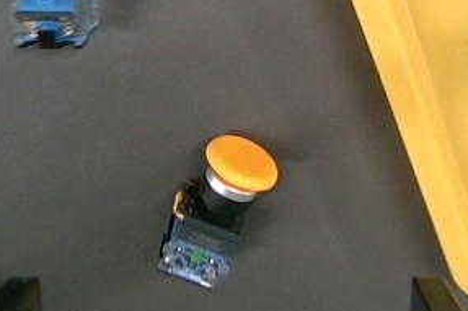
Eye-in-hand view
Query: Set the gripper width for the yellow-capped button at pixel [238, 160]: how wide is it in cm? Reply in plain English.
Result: The physical width of the yellow-capped button at pixel [238, 160] comes out to 3.8 centimetres.
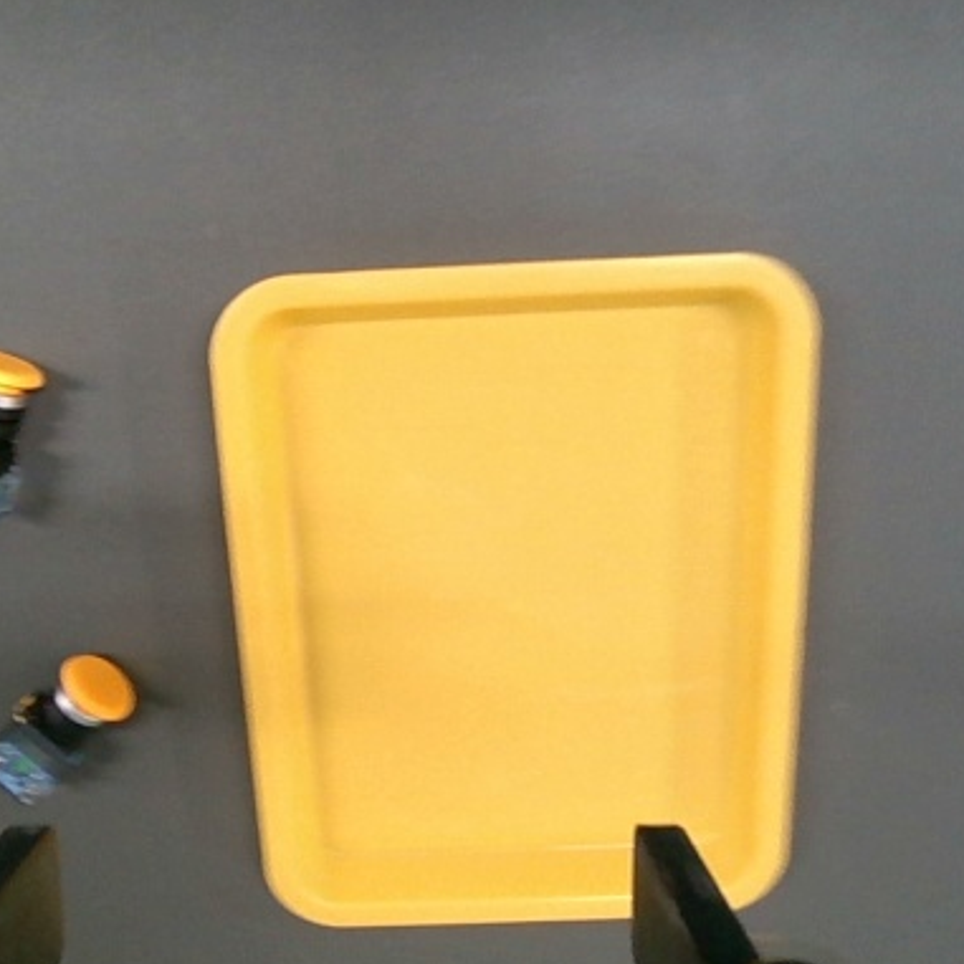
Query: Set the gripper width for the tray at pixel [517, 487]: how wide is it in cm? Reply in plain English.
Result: The physical width of the tray at pixel [517, 487] comes out to 26.7 centimetres.
